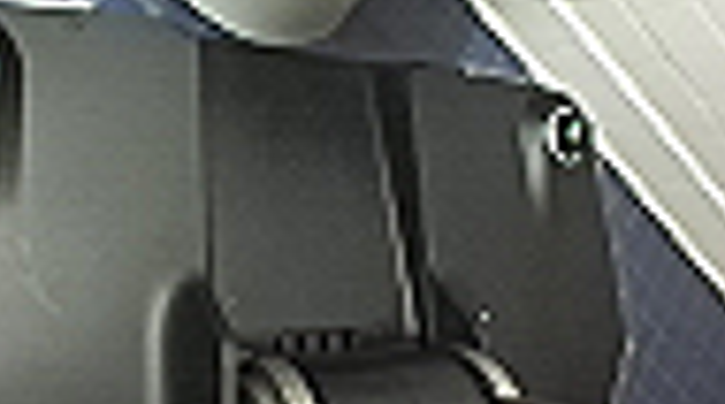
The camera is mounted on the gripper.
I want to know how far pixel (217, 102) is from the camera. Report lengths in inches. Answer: 21.2 in
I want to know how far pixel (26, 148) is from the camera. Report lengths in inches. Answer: 16.3 in
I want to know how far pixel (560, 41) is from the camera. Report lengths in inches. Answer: 42.7 in
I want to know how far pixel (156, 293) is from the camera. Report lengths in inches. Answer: 17.2 in
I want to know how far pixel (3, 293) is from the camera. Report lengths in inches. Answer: 15.2 in
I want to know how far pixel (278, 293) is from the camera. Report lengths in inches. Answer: 20.3 in
